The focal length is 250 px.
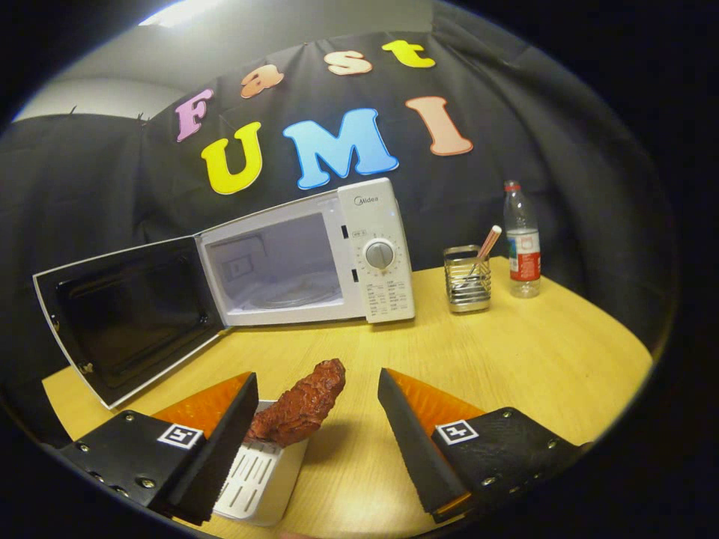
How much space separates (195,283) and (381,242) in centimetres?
36.7

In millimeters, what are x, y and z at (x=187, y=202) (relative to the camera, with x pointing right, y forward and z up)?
(-718, 828, 346)

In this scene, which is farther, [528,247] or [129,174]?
[129,174]

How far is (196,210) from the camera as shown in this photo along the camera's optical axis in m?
0.831

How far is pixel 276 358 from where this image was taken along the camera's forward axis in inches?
12.76

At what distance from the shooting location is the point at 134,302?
278 mm

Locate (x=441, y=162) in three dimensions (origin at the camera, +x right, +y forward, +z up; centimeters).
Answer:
(27.7, 69.1, 39.2)

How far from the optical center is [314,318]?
40.0cm

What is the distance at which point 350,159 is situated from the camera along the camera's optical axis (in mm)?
729

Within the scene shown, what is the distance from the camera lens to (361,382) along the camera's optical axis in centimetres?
24.1

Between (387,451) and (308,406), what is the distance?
8.7 cm

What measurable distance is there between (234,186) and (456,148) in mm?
812

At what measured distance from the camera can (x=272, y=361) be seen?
1.032ft

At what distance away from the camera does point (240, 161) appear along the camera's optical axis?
0.781m

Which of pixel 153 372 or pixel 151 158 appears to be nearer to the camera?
pixel 153 372

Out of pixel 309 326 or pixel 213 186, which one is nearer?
pixel 309 326

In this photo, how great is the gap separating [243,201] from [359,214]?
0.676 m

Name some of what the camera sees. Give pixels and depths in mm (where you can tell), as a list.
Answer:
- white slotted tray (259, 478)
- wooden table (507, 359): 213 mm
- microwave (311, 258)
